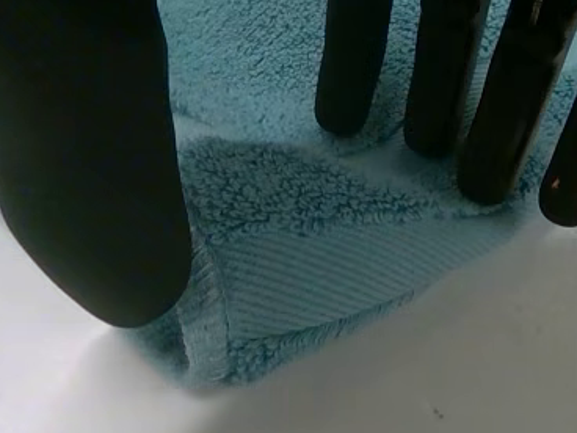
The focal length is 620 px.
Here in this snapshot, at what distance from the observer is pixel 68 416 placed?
0.18 m

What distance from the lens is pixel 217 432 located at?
176 millimetres

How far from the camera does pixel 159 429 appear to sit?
178 mm

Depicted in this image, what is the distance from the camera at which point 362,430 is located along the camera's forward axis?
0.17 m
